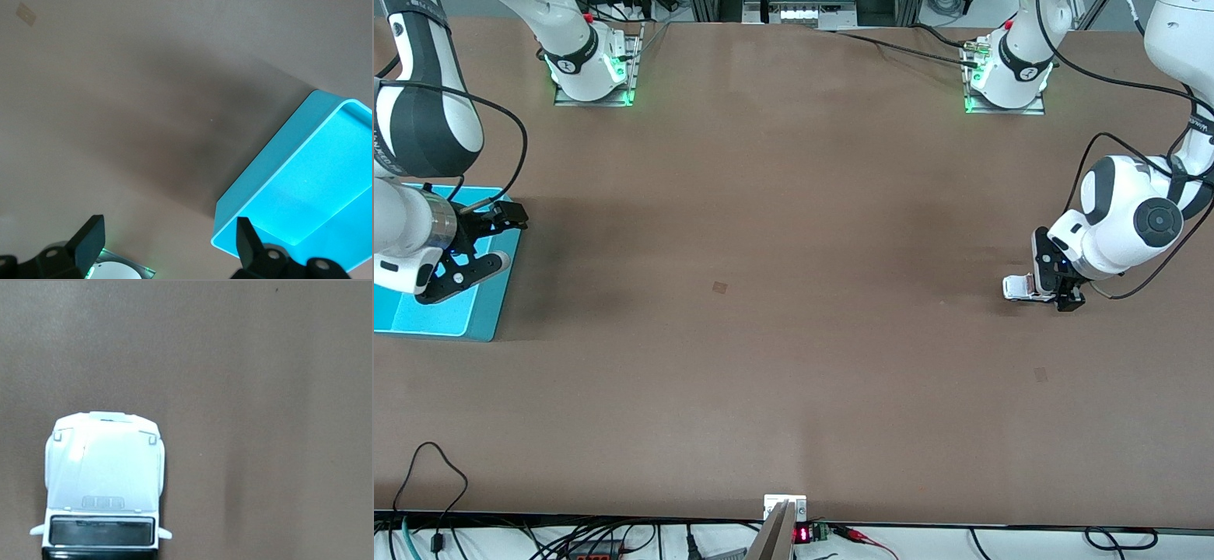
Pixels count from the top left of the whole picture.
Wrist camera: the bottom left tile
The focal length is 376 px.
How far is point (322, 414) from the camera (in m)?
0.189
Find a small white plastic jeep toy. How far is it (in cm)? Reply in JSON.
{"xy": [104, 519], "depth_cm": 14.9}
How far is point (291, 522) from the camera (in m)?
0.195
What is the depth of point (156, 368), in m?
0.181
